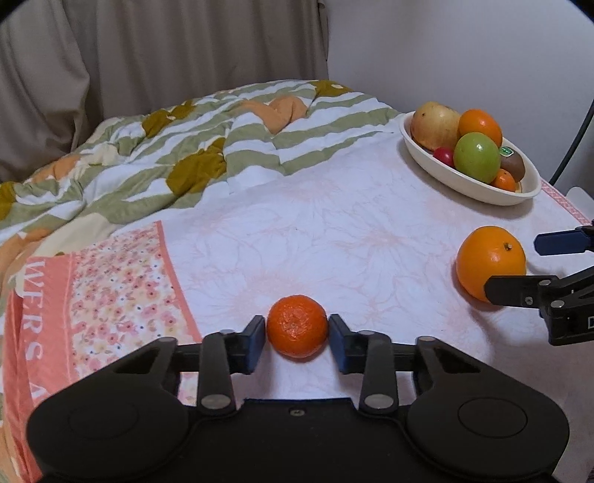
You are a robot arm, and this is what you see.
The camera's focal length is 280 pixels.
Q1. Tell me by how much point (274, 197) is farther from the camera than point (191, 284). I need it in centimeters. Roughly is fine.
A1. 6

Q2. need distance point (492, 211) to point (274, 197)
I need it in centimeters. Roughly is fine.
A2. 23

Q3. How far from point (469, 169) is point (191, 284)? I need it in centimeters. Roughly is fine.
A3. 27

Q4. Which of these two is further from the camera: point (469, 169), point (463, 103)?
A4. point (463, 103)

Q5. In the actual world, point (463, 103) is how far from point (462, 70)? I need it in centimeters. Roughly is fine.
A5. 12

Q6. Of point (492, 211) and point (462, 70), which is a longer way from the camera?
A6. point (462, 70)

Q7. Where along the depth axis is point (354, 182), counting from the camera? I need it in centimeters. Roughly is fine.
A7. 27

